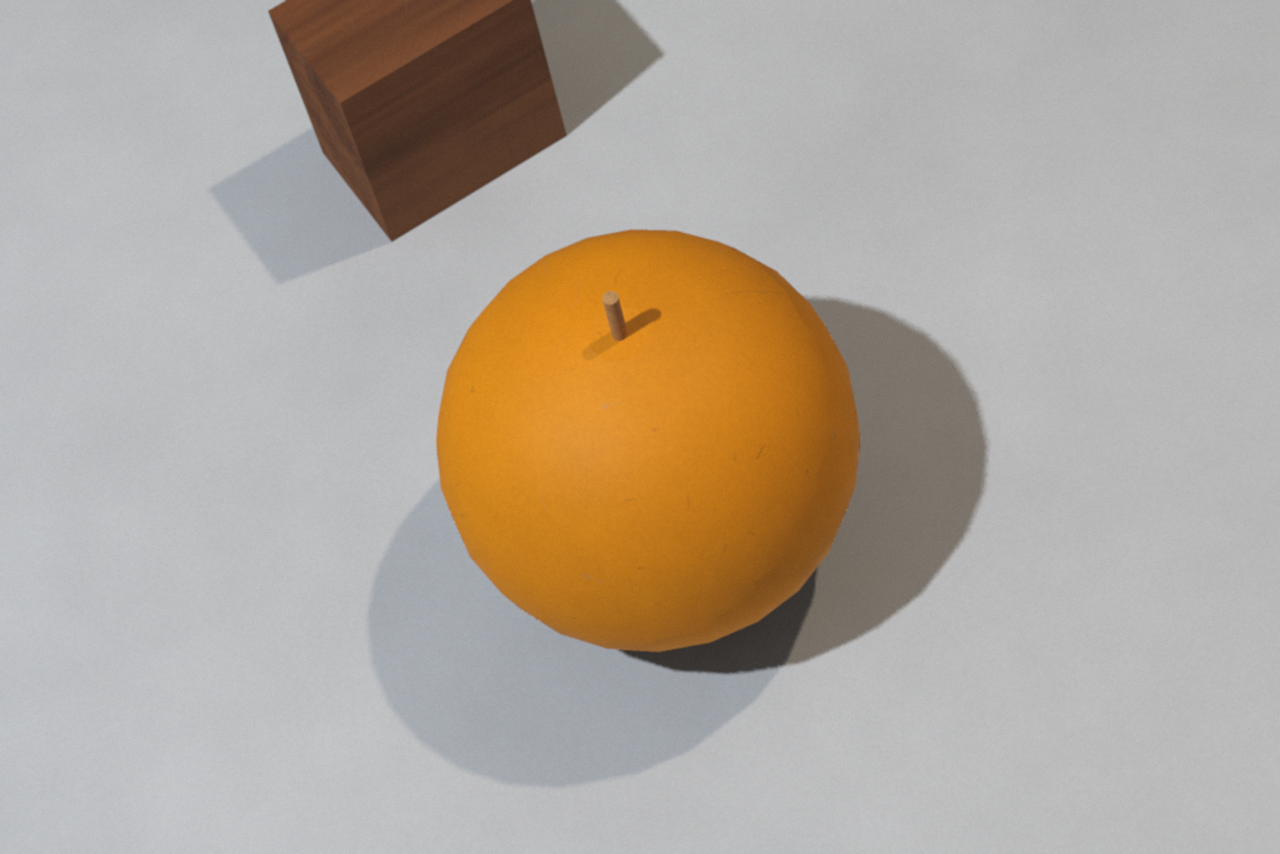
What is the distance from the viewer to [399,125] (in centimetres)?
51.8

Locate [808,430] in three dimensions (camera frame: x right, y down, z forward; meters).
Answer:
(0.026, 0.001, 0.449)

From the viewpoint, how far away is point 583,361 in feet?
1.457

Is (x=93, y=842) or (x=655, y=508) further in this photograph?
(x=93, y=842)

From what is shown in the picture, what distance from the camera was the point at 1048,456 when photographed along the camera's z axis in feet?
1.632

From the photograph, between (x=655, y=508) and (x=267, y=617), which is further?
(x=267, y=617)

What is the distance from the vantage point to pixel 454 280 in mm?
535

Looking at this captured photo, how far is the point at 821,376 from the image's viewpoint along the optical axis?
0.454m

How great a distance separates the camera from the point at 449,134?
0.528 metres

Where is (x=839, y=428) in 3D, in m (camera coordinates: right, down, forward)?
(0.032, 0.000, 0.456)

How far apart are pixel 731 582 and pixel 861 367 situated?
3.00 inches

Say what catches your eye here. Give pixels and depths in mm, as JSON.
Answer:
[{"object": "block", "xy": [420, 96], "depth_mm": 516}]

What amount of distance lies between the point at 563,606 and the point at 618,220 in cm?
10.7

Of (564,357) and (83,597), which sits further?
(83,597)

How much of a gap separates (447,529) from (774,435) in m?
0.085

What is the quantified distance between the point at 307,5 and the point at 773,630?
142mm

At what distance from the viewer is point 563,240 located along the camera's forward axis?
53.6cm

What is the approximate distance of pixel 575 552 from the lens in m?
0.445
